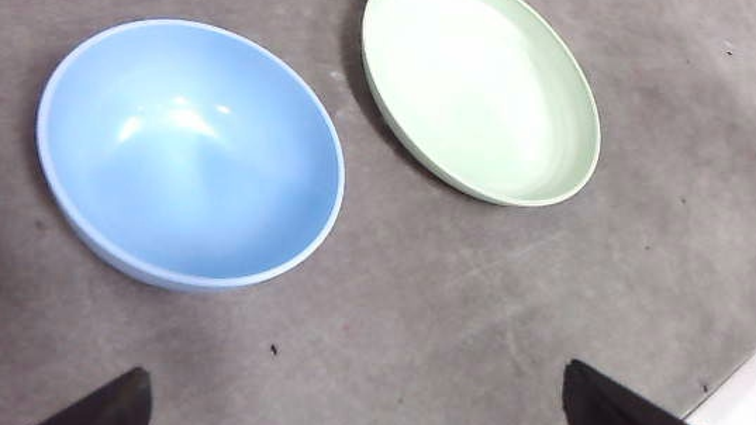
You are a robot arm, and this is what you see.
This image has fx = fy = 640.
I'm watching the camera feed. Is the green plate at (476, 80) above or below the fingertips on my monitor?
above

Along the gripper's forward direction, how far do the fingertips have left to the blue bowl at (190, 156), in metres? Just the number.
0.221

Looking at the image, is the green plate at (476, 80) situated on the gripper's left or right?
right

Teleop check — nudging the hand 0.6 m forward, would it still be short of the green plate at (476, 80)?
nope

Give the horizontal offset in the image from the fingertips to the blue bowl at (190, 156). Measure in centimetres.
8.9 left

